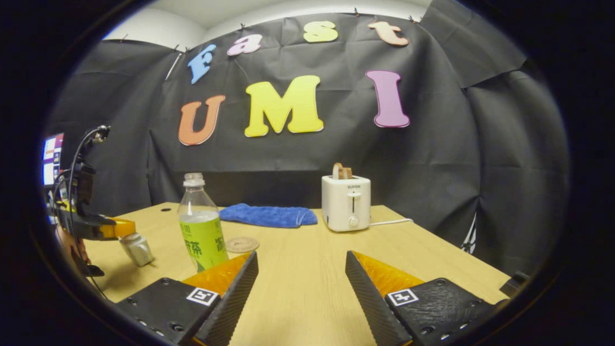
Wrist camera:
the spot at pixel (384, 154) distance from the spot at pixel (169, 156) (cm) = 112.9
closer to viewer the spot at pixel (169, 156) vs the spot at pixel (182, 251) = spot at pixel (182, 251)
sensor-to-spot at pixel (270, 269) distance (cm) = 28.6
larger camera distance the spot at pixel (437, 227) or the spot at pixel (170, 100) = spot at pixel (170, 100)
